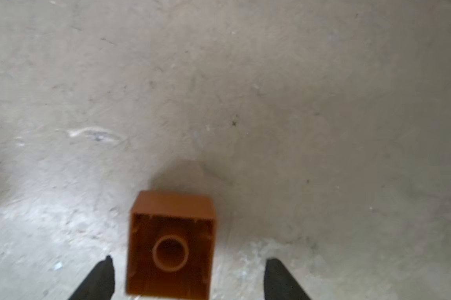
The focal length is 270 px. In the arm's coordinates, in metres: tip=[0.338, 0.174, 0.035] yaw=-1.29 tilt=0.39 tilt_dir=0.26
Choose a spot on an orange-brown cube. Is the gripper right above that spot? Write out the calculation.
Orange-brown cube: pixel (173, 219)
Going straight down, the gripper lands at: (188, 262)
Offset right in the picture ≈ -0.005 m
Offset up in the picture ≈ 0.014 m
Picture right, in the arm's axes = (cos(yaw), sin(yaw)) = (cos(-1.29), sin(-1.29)) = (0.277, -0.961)
Picture up, in the arm's axes = (-sin(yaw), cos(yaw)) = (0.961, 0.277)
Move = offset right × picture right + offset up × picture up = -0.005 × (0.277, -0.961) + 0.014 × (0.961, 0.277) = (0.012, 0.009) m
Target = tip + move = (0.338, 0.174) + (0.012, 0.009) = (0.350, 0.183) m
Length of the move = √(0.012² + 0.009²) = 0.015 m
Lined up (within 0.02 m)? 0.015 < 0.02, so yes
